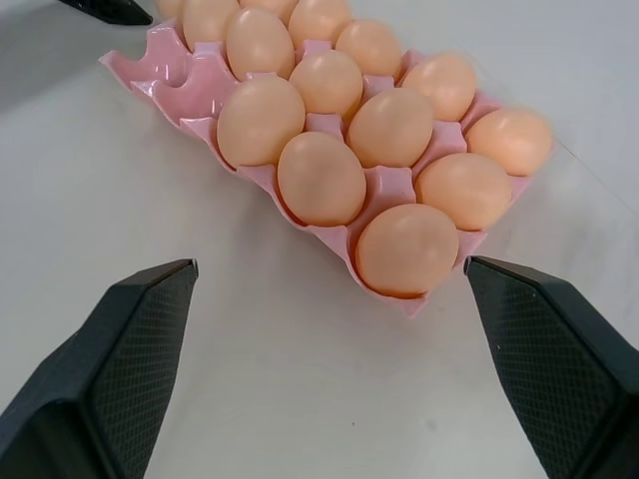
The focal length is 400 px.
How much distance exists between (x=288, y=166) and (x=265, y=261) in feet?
0.159

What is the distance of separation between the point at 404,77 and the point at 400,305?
135 millimetres

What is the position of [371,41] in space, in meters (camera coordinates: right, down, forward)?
(0.031, -0.105, 0.209)

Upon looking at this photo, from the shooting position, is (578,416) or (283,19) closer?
(578,416)

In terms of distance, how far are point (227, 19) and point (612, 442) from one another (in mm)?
245

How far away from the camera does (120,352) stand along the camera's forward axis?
6.2cm

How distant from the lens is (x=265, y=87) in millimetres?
175

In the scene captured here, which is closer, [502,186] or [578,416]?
[578,416]

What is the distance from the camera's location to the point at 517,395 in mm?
78

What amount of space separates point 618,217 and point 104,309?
0.782ft

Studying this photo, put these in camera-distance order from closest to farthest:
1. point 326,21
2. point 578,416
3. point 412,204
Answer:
point 578,416 < point 412,204 < point 326,21

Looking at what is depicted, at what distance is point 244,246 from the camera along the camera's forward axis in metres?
0.189

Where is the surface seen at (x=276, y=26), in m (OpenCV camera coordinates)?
(-0.021, -0.114, 0.209)

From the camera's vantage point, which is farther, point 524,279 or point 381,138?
point 381,138

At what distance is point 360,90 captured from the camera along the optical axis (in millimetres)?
192

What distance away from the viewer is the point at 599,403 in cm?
5.8

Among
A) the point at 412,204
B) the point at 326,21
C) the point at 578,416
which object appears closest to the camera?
the point at 578,416

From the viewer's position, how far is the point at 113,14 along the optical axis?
0.259 m

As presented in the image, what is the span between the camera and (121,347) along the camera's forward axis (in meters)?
0.062

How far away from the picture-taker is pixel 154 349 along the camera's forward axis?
74 mm

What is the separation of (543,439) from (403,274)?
0.083m

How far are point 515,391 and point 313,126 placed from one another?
0.140 metres

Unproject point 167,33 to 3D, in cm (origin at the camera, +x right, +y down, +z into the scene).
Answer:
(-8.4, -11.8, 22.3)
